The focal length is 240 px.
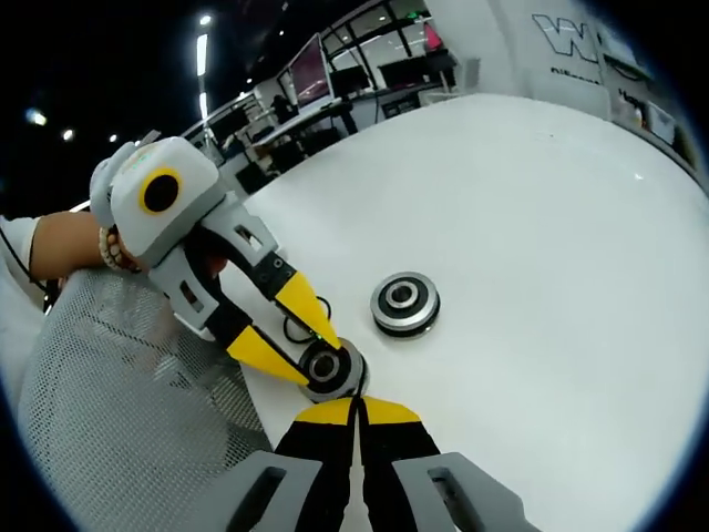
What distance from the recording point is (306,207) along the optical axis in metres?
0.318

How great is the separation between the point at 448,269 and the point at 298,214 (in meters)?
0.225

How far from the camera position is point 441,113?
0.488 metres

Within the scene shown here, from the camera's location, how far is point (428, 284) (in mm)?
138

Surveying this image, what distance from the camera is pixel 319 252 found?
0.766 ft

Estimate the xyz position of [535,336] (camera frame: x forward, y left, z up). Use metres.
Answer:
(0.109, -0.107, -0.034)

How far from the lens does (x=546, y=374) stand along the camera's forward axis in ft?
0.303

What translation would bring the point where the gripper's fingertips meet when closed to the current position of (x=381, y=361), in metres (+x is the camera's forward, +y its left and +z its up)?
(0.013, -0.011, 0.011)

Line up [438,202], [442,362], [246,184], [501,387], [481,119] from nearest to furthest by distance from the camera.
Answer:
[501,387], [442,362], [438,202], [481,119], [246,184]

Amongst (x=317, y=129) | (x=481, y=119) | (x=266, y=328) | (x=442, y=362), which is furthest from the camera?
(x=317, y=129)

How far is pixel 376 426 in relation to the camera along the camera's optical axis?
0.076 metres

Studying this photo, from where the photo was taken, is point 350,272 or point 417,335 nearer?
point 417,335

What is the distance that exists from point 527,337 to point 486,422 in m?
0.056

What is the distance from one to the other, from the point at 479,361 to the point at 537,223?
0.463 ft

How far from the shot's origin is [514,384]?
0.098 m

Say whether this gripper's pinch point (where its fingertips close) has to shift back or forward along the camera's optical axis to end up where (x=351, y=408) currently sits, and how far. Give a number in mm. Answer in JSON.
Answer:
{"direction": "back", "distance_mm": 36}

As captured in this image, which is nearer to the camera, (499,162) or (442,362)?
(442,362)

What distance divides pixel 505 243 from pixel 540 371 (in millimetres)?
106

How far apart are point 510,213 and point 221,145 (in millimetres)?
3755

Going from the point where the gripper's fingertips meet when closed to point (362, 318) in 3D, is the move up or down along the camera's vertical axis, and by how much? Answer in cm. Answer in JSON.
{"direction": "up", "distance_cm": 3.5}

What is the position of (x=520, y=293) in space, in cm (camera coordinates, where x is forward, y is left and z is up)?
(13.1, -10.9, -0.9)

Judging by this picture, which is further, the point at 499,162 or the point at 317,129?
the point at 317,129

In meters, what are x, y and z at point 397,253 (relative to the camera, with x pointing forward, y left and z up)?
(0.194, -0.033, 0.022)

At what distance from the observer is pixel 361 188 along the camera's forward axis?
0.296 m

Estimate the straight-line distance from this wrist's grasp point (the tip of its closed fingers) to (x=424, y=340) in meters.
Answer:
0.046

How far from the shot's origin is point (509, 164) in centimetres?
23.3
